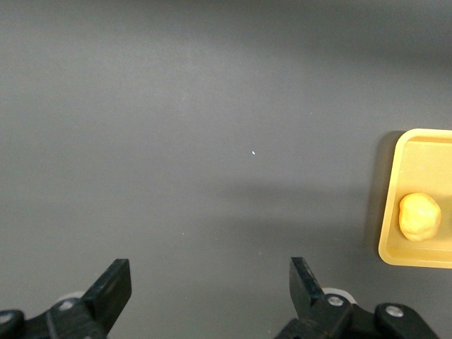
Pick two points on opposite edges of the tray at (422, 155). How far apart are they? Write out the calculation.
Actual span ≈ 26.2 cm
Edge pixels: (415, 129), (415, 265)
Apparent span = 265 − 129 = 136 px
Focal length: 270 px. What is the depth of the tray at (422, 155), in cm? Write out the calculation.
Distance from the camera = focal length × actual span / apparent span = 270 × 26.2 / 136 = 52.0 cm
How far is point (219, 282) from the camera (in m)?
0.570
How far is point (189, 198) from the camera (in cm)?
53.9
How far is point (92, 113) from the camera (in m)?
0.512
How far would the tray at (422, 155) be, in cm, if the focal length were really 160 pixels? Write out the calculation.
Distance from the camera = focal length × actual span / apparent span = 160 × 26.2 / 136 = 30.8 cm
